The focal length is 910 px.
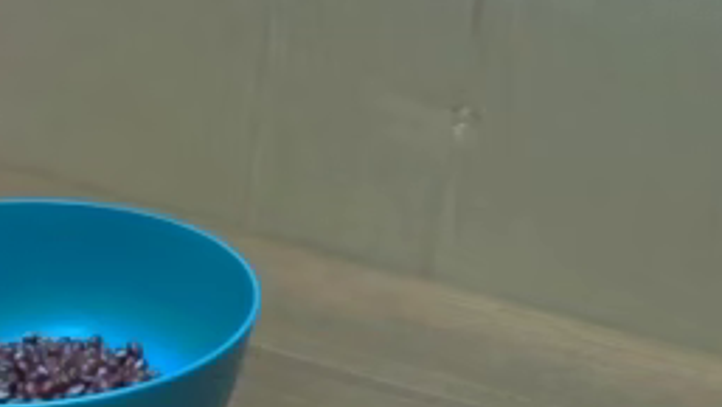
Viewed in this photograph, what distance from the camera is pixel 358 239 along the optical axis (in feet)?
2.20

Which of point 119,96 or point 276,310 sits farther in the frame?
point 119,96

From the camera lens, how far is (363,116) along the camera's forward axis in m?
0.65

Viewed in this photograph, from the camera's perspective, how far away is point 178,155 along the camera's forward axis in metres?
0.71

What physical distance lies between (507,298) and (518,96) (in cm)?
14.2

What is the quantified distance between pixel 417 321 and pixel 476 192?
10.2 cm

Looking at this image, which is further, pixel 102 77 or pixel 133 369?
pixel 102 77

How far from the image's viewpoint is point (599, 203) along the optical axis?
60.1 centimetres

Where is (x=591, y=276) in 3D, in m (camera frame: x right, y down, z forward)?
(0.159, 0.050, 0.615)

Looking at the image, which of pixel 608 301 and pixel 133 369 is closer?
pixel 133 369

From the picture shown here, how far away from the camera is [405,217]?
2.145 feet

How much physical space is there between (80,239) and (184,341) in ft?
0.22

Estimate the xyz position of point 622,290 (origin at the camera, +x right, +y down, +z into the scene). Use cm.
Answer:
(17.9, 6.0, 61.0)

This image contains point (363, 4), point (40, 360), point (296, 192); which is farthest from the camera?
point (296, 192)

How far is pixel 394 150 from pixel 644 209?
0.18 metres

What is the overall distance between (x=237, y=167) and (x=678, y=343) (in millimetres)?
342

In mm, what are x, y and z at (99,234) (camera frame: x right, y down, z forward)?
(-116, 15, 420)

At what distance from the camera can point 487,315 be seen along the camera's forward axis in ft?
2.00

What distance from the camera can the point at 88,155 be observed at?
28.93 inches

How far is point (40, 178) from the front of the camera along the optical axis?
0.74 meters

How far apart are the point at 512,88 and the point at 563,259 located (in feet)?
0.40

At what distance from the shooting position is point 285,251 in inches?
26.42

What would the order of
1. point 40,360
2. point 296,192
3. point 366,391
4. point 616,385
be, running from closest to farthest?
point 40,360 → point 366,391 → point 616,385 → point 296,192
